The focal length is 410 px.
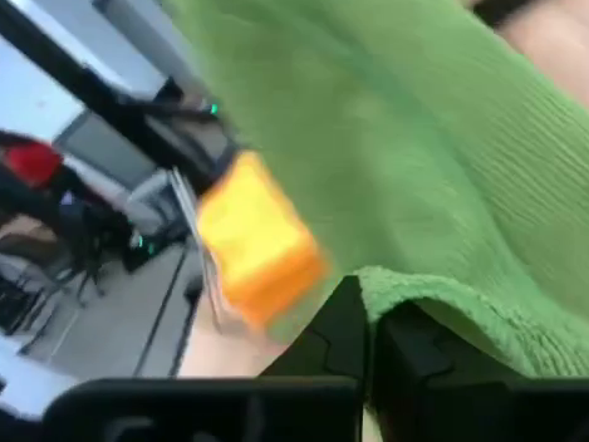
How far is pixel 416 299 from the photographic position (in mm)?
84

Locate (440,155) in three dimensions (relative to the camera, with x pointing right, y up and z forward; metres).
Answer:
(0.044, 0.020, 0.121)

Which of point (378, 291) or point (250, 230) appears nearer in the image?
point (378, 291)

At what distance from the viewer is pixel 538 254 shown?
118 mm

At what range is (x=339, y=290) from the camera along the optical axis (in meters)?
0.094

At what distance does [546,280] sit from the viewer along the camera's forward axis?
11.8cm

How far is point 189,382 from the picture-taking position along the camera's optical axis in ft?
0.120

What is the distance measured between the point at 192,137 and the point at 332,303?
63.1 cm

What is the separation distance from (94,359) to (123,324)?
29.0 cm

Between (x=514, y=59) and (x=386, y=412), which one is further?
(x=514, y=59)

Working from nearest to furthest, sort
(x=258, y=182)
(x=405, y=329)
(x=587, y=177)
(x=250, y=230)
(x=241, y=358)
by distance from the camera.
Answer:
1. (x=405, y=329)
2. (x=587, y=177)
3. (x=250, y=230)
4. (x=258, y=182)
5. (x=241, y=358)

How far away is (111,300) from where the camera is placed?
3.521 meters

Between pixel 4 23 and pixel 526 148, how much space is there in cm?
67.2

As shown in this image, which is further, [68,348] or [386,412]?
[68,348]

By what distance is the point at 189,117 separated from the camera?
0.613m

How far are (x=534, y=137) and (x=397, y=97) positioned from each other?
43 mm

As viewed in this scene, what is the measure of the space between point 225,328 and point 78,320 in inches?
147.00

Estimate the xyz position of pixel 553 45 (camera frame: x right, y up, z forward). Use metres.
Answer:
(0.268, 0.182, 0.398)

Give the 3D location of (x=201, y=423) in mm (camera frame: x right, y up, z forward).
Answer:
(-8, -18, 37)

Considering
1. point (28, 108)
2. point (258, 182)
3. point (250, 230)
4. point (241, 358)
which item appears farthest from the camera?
point (28, 108)

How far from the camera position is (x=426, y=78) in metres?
0.123

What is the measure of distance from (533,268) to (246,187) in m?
0.266

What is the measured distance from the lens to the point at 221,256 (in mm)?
317
